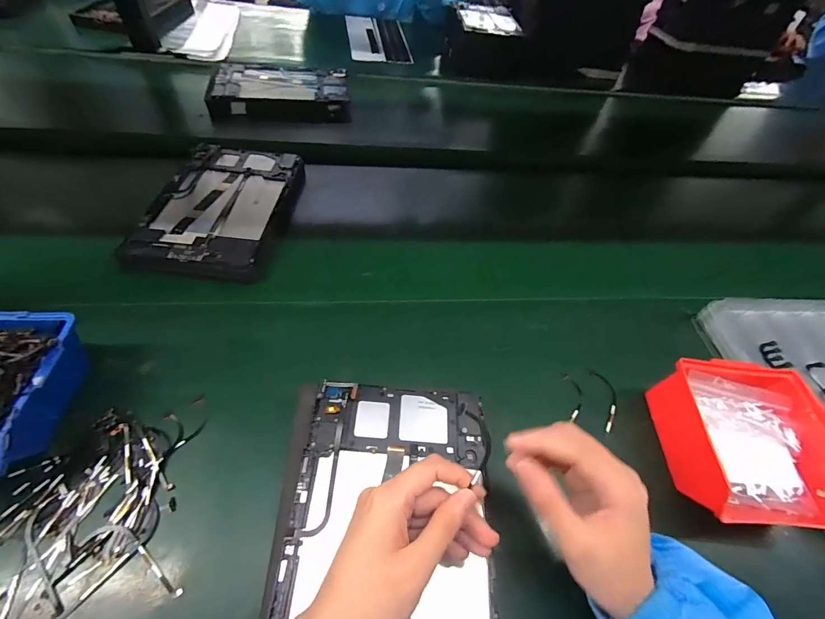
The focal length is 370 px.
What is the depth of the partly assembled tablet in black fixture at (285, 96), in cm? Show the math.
Edges: (205, 93), (350, 96)
Real span ≈ 29.1 cm
Span in pixels = √((350 − 205)² + (96 − 93)²) = 145 px
Distance from the camera = focal length × real span ÷ span in pixels = 370 × 29.1 ÷ 145 = 74.3 cm
